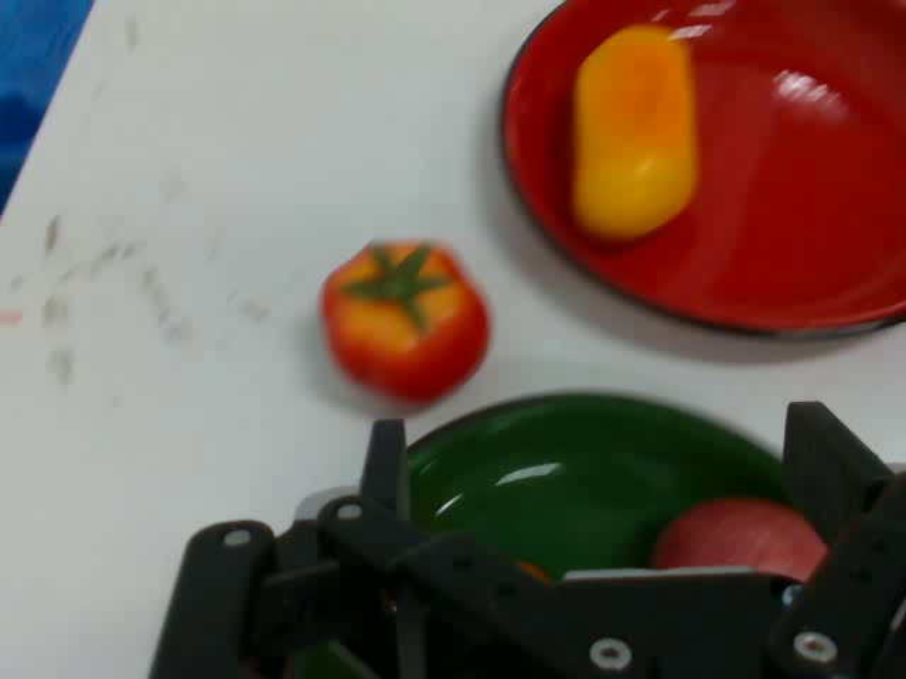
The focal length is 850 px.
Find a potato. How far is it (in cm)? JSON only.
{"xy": [735, 534], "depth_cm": 28.8}
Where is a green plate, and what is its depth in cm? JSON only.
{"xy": [595, 468], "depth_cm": 35.1}
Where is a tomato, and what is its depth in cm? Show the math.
Position in the image: (405, 318)
Edge pixels: (353, 257), (457, 386)
Apparent size = √((457 − 353)² + (386 − 257)²) = 166 px
Real size ≈ 7.0 cm
Distance = focal length × real size ÷ apparent size = 850 × 7.0 ÷ 166 = 35.8 cm
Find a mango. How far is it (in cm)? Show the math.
Position in the image: (634, 128)
Edge pixels: (572, 132), (697, 132)
Apparent size = 697 − 572 = 125 px
Real size ≈ 5.8 cm
Distance = focal length × real size ÷ apparent size = 850 × 5.8 ÷ 125 = 39.4 cm
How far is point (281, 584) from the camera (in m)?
0.122
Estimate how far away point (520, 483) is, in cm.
35.2
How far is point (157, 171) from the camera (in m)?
0.466
